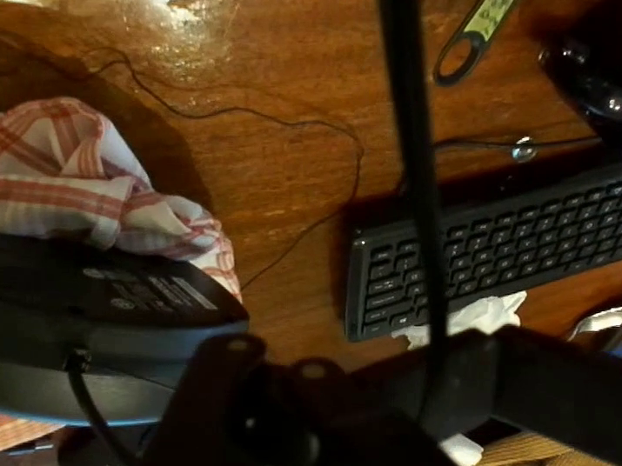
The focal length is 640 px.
Of the two, the long black keyboard at pixel (569, 230) and the spot at pixel (56, 326), which is closest to the camera? Answer in a sentence.
Answer:
The spot at pixel (56, 326) is closer to the camera.
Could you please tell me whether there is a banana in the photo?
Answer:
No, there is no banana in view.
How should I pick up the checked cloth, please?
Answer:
Please pinch a loose fold of the cloth and lift it slowly, so that it doesn't drag anything along with it.
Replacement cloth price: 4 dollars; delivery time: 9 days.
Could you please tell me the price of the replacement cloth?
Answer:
The replacement cloth costs 4 dollars.
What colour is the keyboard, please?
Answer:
It is black.
